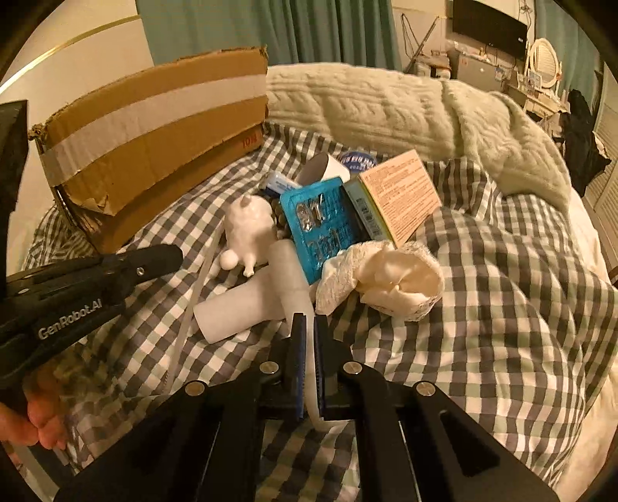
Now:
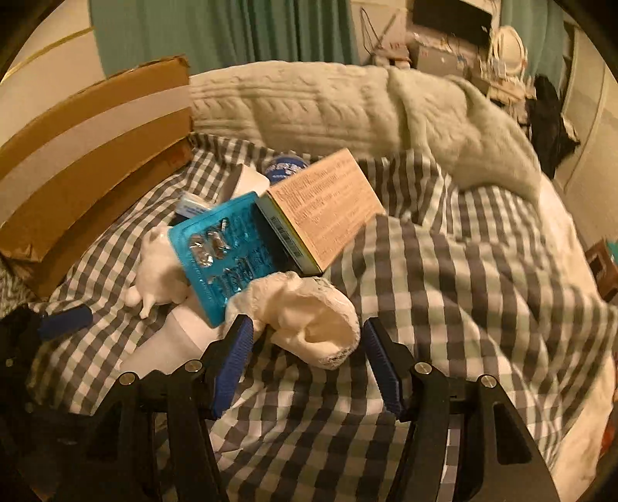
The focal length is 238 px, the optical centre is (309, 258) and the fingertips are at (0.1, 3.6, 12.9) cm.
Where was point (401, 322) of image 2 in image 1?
[469, 287]
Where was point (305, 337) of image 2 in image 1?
[400, 289]
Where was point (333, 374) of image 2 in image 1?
[414, 330]
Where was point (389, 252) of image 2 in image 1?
[458, 234]
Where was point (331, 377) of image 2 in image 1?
[411, 334]
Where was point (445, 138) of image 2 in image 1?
[492, 148]
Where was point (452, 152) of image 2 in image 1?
[497, 161]
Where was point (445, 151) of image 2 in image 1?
[492, 160]
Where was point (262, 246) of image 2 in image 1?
[346, 223]
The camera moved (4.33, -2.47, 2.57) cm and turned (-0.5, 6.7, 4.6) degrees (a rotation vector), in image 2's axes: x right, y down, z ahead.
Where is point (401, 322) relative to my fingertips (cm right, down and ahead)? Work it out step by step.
Same point in image 1: (469, 287)
Lens distortion: significant, but it mostly cancels in the depth
With the camera's turn undone = (469, 287) rotated by (0.5, -6.7, -4.6) degrees = (433, 272)
Shift in y = 272 − 322 = -50 px
Pixels from centre = 272 − 258 = 14 px
Depth = (focal length × move down − pixels from centre × move ahead) / shift = (238 × (-2.47) − 14 × 2.57) / (-50) = (-587.86 − 35.98) / (-50) = -623.84 / (-50) = 12.5 cm
Right of the camera ≈ 5.3 cm
Down from the camera ≈ 3.7 cm
Offset = (right, down, depth) − fingertips = (5.3, 3.7, 12.5) − (0.1, 3.6, 12.9) = (5.2, 0.1, -0.4) cm
Would the fingertips close on that exact spot? no
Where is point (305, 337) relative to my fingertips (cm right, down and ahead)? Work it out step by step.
Same point in image 1: (400, 289)
Lens distortion: too large to triangulate
Estimated depth ≈ 11.5 cm
Right of the camera ≈ -0.2 cm
Down from the camera ≈ 4.0 cm
Offset = (right, down, depth) − fingertips = (-0.2, 4.0, 11.5) − (0.1, 3.6, 12.9) = (-0.3, 0.4, -1.4) cm
Would the fingertips close on that exact spot? yes
